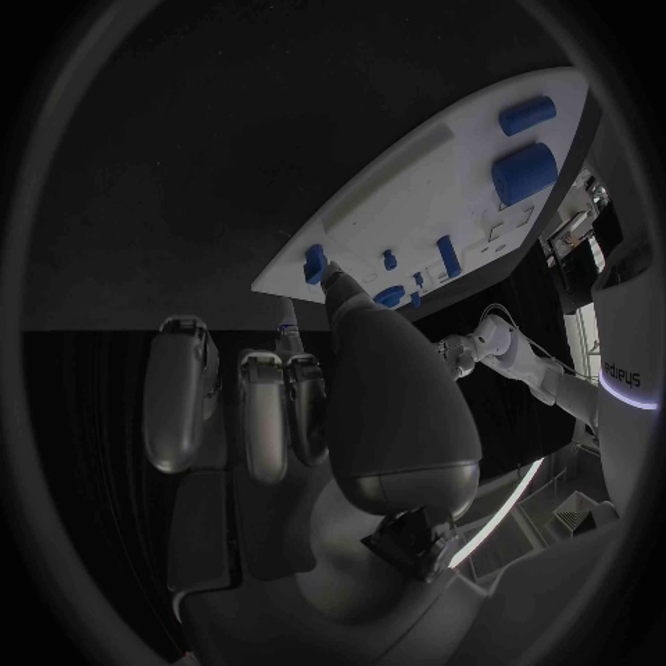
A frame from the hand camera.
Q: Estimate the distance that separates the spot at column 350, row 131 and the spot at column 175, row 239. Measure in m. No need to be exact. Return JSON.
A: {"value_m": 0.14}
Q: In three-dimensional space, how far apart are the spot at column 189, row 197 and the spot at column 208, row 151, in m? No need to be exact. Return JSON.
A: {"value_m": 0.03}
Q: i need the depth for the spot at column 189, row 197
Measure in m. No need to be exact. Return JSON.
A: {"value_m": 0.09}
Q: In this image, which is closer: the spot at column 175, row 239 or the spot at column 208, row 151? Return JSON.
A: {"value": "spot at column 208, row 151"}
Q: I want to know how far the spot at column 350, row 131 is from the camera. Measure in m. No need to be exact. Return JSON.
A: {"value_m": 0.09}
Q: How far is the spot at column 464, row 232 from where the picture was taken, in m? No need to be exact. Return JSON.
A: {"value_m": 0.20}
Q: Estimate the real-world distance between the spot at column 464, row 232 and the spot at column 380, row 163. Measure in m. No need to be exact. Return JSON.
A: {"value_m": 0.17}
